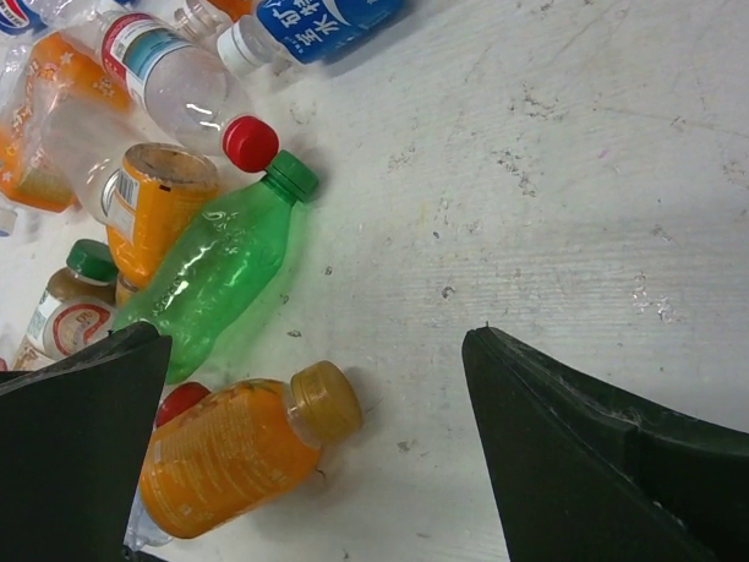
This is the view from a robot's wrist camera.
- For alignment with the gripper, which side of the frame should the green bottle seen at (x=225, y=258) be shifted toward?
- right
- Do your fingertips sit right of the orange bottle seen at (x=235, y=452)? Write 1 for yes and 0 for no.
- 1
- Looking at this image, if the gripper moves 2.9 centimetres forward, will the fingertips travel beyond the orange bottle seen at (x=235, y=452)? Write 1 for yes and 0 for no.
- 1
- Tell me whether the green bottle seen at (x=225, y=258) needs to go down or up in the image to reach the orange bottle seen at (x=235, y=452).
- down
